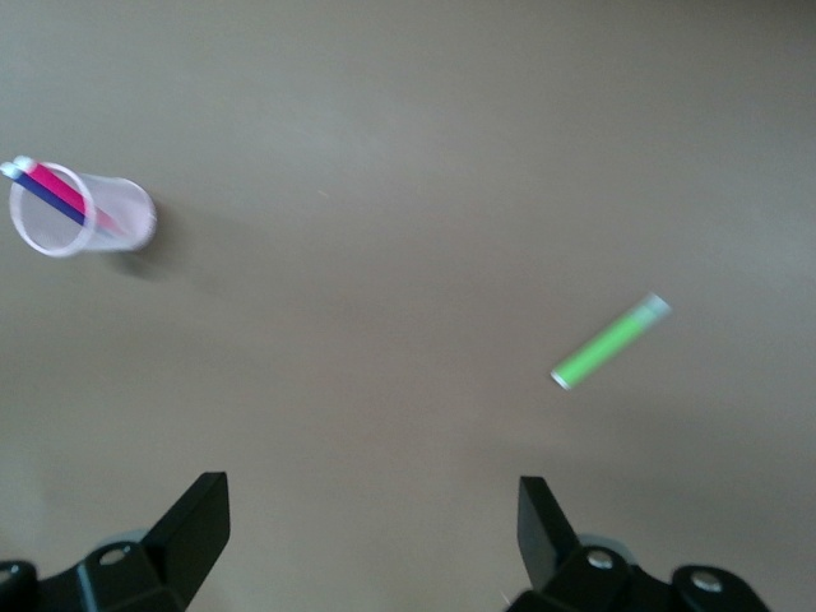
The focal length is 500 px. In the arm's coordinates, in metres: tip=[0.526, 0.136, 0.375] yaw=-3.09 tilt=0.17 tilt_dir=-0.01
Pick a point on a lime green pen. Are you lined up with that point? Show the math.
Lime green pen: at (621, 332)
Where the gripper would land: (456, 326)
Error right in the image ≈ 0.167 m
Error up in the image ≈ -0.004 m
Image right, in the arm's axes = (cos(yaw), sin(yaw)) = (cos(-3.09), sin(-3.09)) = (-0.999, -0.052)
Image up, in the arm's axes = (-sin(yaw), cos(yaw)) = (0.052, -0.999)
Move = error right × image right + error up × image up = 0.167 × (-0.999, -0.052) + (-0.004) × (0.052, -0.999) = (-0.167, -0.005) m
Goal = tip + move = (0.526, 0.136) + (-0.167, -0.005) = (0.359, 0.131) m
Distance to move = √((-0.167)² + (-0.005)²) = 0.167 m
Lined up (within 0.02 m)? 0.167 ≥ 0.02, so no
